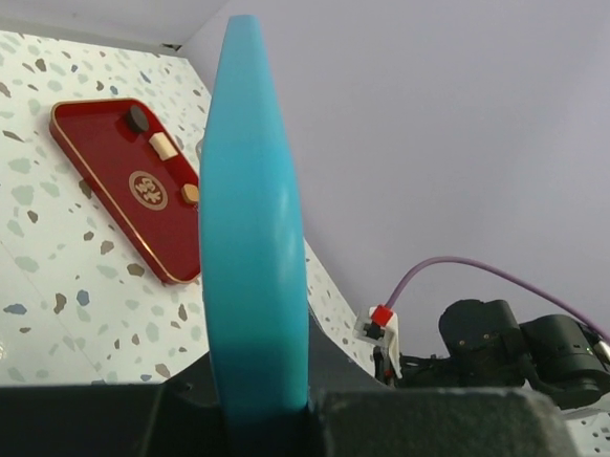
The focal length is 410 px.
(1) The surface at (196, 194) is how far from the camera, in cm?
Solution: 57.0 centimeters.
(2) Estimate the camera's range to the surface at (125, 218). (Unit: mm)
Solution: 437 millimeters.
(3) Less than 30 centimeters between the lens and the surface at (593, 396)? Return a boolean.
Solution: False
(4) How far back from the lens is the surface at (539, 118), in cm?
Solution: 66.5 centimeters.
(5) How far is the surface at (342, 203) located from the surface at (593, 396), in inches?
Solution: 20.3 inches.
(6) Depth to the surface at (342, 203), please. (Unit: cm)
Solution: 80.4 centimeters.
